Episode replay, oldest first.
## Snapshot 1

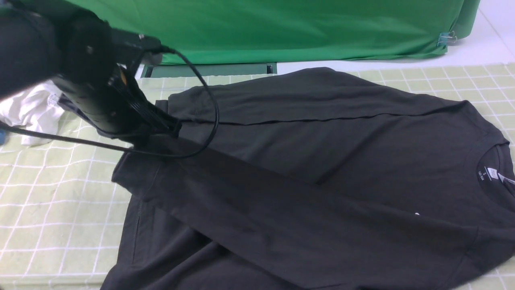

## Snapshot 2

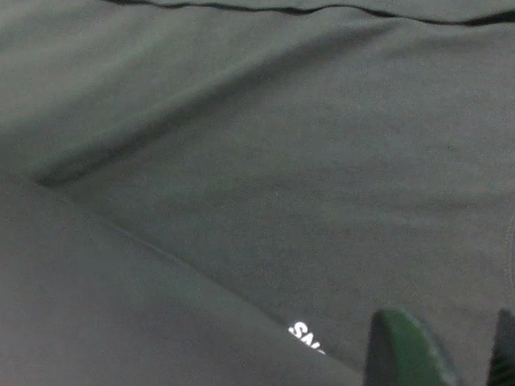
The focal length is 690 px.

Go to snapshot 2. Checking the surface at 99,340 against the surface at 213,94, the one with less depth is the surface at 99,340.
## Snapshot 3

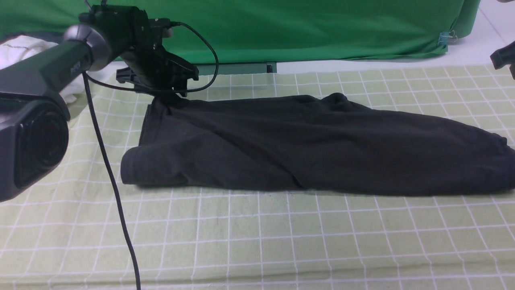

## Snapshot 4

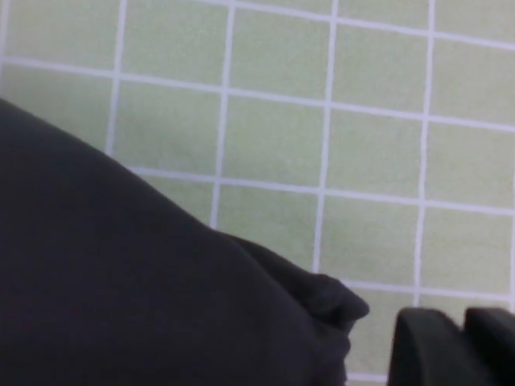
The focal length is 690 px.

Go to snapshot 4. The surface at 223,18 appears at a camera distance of 29.5 centimetres.
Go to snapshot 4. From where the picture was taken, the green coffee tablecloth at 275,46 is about 30.1 centimetres away.
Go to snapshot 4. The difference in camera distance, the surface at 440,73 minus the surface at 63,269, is 6.9 centimetres.
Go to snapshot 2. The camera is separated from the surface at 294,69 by 44.1 centimetres.
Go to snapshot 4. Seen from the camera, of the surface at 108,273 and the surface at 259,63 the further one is the surface at 259,63.
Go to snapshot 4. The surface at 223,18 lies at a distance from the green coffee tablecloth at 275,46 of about 2.6 centimetres.
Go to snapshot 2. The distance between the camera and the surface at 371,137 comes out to 41.3 centimetres.
